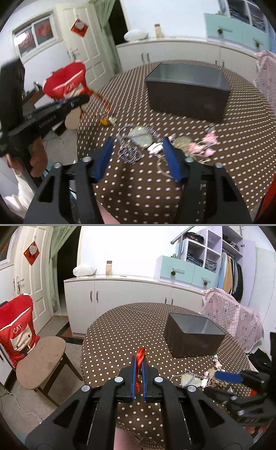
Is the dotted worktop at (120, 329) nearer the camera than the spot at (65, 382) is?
yes
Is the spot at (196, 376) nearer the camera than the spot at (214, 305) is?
yes
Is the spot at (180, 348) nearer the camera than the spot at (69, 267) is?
yes
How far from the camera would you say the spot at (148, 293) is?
97 cm
